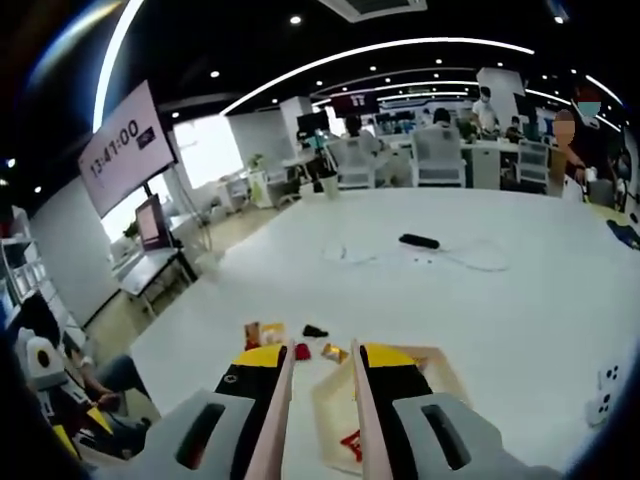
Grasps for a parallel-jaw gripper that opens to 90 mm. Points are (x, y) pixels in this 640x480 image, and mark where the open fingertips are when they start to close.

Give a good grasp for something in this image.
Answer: [[325, 365], [342, 341]]

